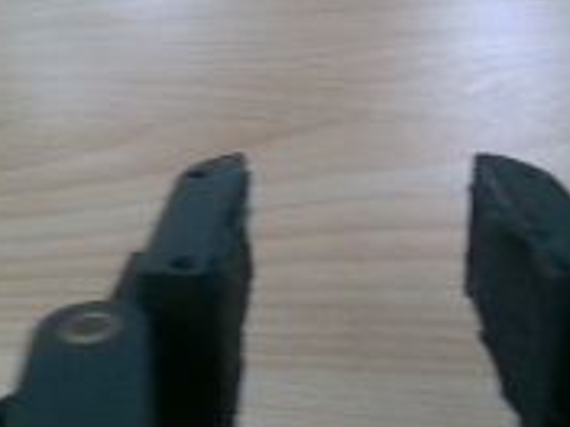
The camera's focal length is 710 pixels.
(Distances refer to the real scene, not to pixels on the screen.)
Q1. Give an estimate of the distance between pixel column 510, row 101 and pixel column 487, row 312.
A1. 130 millimeters

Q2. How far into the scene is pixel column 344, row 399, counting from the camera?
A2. 144 millimeters

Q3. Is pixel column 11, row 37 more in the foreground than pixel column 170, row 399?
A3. no

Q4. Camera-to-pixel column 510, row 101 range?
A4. 206 millimeters

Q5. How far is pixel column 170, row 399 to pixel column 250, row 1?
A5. 218 millimeters

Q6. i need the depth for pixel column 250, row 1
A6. 271 millimeters

